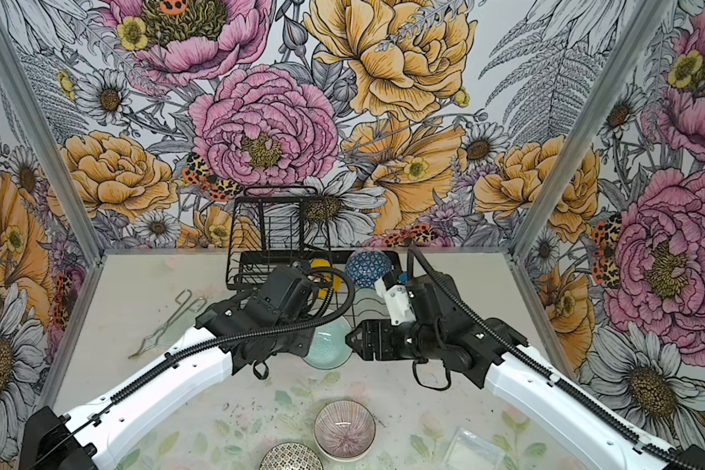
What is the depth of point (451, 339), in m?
0.58
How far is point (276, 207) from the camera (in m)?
1.17
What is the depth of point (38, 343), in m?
1.00
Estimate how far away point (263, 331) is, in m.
0.56
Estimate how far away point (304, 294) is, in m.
0.60
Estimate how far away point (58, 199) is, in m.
1.09
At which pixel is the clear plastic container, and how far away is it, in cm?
(471, 461), 87.4 cm
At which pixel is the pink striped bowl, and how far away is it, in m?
(346, 429), 0.877 m
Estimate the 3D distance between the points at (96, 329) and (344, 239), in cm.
68.9
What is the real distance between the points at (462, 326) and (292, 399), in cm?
45.4
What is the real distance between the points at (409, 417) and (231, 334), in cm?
55.7
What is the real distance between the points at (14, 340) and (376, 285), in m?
0.74
